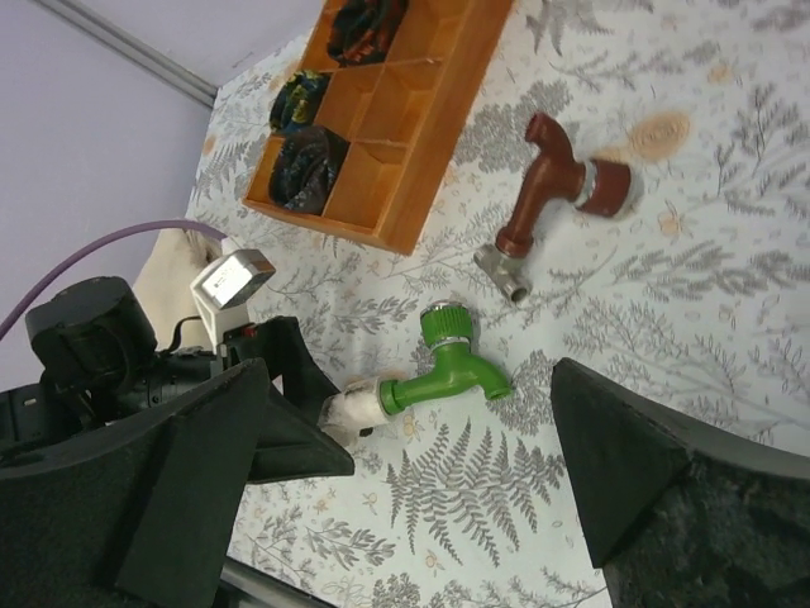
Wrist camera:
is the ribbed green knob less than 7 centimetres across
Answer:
yes
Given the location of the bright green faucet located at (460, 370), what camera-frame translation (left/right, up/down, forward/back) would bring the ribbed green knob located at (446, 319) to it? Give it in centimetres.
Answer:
0.9 centimetres to the right; 3.6 centimetres down; 1.4 centimetres back
